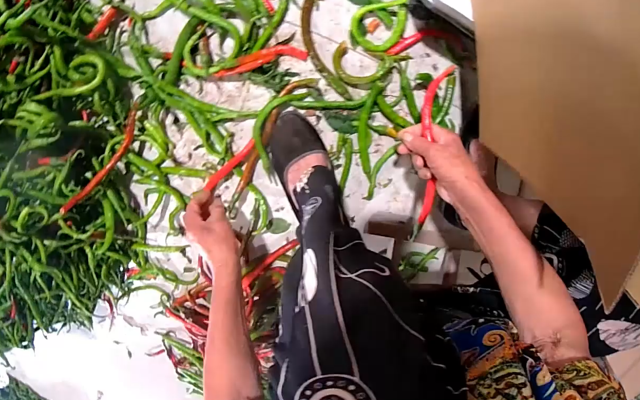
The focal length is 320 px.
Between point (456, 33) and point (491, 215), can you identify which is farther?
point (456, 33)

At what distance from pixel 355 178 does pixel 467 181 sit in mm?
236

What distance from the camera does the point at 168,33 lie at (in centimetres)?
41.2

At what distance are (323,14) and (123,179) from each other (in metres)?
0.44

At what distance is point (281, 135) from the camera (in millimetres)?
480

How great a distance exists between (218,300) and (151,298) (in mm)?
412

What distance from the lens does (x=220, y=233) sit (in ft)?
1.48

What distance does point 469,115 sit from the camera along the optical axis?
1.636ft

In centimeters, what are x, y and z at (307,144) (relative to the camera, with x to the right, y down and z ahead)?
(-1.8, -8.5, 48.9)

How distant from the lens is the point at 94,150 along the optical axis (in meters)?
0.47

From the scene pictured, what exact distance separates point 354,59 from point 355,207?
0.26m

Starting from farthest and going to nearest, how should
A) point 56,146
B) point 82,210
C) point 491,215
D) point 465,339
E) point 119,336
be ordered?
point 119,336, point 82,210, point 56,146, point 491,215, point 465,339

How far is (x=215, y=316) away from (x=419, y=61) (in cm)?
48.0

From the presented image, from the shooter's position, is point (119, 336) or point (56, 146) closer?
point (56, 146)

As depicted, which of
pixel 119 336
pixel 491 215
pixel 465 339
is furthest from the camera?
pixel 119 336

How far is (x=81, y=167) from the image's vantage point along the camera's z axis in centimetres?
46.0

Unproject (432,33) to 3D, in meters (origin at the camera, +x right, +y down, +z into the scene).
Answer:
(0.174, -0.259, 0.433)

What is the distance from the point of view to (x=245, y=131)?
1.632ft

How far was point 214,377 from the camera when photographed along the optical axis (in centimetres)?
35.9

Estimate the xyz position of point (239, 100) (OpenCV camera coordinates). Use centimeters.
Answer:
(-12.3, -15.6, 47.7)

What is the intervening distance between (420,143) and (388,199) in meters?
0.20

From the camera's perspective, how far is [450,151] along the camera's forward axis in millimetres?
366

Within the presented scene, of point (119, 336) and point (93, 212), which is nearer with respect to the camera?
point (93, 212)
